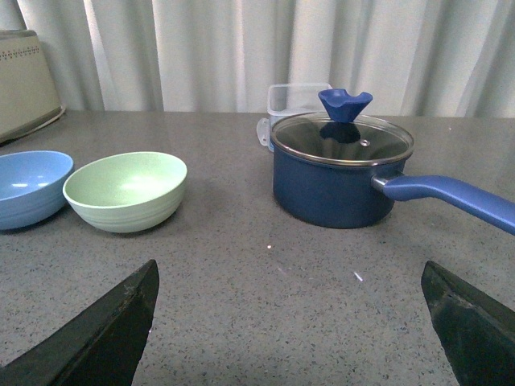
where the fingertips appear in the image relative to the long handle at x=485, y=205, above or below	below
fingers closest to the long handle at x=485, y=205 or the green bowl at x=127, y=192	long handle
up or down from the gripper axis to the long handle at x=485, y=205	down
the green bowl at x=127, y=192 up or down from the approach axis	down
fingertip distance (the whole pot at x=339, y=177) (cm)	25.3
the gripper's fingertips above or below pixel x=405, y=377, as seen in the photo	above
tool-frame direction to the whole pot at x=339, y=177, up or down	down
